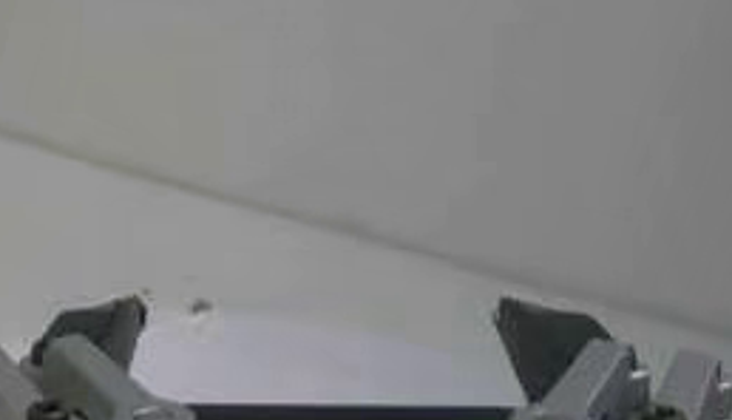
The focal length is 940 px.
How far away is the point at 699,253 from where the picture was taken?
564 mm

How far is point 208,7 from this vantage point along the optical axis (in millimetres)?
552

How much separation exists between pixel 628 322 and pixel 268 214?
21.6 cm

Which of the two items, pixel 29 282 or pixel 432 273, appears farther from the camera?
pixel 432 273

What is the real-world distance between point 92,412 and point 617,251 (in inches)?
17.85

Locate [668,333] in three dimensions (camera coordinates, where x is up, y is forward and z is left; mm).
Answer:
(-68, 558, -168)

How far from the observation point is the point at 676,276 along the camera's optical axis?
22.42 inches

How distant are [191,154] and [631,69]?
0.866 feet

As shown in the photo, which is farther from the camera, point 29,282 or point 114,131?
point 114,131

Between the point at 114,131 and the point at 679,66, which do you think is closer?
the point at 679,66

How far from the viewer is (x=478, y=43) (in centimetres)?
54.1

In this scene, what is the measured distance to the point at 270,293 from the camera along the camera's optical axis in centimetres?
47.3

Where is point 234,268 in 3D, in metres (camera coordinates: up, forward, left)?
(-0.029, 0.491, 0.070)

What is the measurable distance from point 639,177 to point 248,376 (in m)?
0.287

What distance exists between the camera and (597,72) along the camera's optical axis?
0.539 m

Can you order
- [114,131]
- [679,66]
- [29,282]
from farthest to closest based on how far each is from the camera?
[114,131] → [679,66] → [29,282]

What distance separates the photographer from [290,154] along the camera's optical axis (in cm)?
57.3

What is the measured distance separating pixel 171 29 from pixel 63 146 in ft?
0.346

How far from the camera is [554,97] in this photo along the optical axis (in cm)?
54.5

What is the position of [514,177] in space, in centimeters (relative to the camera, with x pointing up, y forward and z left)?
(2.0, 56.2, -8.5)

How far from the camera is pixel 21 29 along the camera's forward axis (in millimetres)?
569

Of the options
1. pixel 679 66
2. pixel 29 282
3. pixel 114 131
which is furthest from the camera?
pixel 114 131

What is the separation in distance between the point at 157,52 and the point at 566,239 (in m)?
0.269
